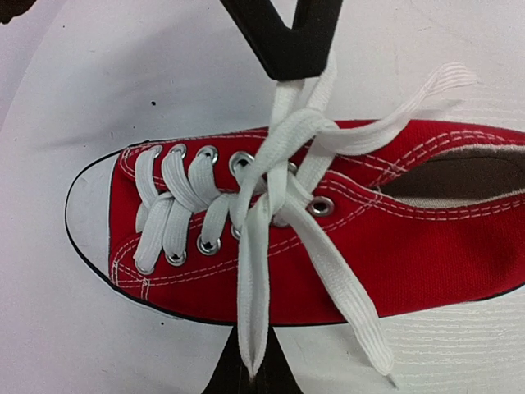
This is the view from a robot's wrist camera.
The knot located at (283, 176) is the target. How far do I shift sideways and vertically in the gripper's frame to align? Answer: The alignment correction needed for the knot located at (283, 176) in the end effector's frame is 8 mm right and 57 mm up.
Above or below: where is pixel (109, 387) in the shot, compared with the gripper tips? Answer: Pixel (109, 387) appears below the gripper tips in the shot.
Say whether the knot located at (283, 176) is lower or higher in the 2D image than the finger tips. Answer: The knot located at (283, 176) is higher in the 2D image.
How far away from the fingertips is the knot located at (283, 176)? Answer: The fingertips are 59 mm from the knot located at (283, 176).
